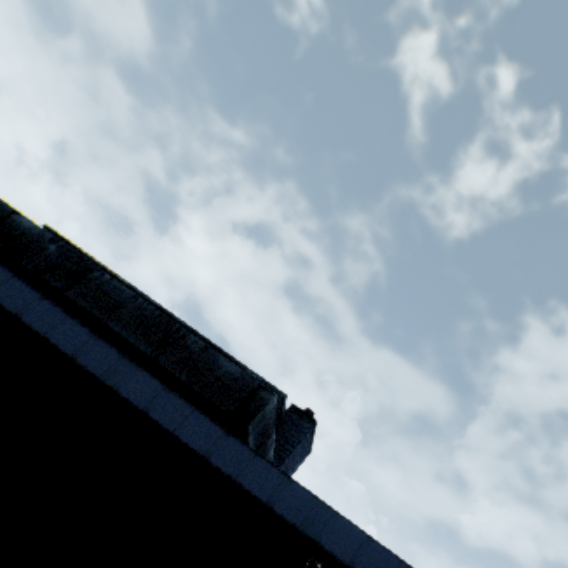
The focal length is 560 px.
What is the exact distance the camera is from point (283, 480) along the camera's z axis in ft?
19.6

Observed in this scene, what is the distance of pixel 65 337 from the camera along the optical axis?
7.05 m

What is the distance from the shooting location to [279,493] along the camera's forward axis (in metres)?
5.89

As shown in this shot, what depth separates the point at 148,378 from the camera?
22.1 feet

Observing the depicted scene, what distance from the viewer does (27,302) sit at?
24.1 ft

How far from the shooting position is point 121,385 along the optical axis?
21.9 feet

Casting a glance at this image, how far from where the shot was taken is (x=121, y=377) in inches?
265

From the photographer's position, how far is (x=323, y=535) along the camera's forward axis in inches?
221
